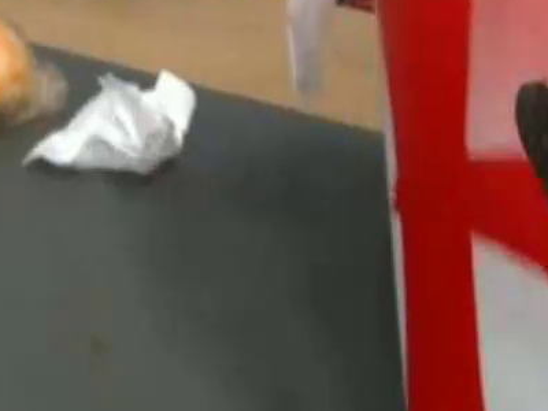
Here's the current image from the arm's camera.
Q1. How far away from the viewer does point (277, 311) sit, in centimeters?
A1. 38.7 centimeters.

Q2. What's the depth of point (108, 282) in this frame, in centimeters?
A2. 38.3 centimeters.

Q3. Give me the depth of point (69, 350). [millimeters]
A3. 343 millimeters.

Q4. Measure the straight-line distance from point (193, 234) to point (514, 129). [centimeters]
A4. 25.4 centimeters.

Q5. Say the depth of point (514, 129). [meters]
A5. 0.206 meters.

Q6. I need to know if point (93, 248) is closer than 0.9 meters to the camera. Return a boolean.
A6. True

